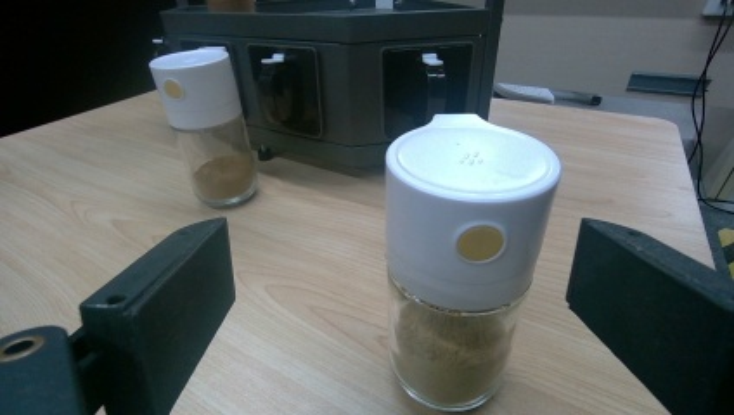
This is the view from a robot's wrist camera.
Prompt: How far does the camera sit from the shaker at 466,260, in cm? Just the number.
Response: 12.9

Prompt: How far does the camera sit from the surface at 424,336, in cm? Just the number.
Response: 16.1

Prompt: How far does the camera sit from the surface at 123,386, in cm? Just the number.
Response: 6.2

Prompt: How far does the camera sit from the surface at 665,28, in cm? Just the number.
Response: 128.6

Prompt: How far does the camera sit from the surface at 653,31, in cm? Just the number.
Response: 130.8

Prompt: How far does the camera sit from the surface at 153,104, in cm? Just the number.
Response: 65.7

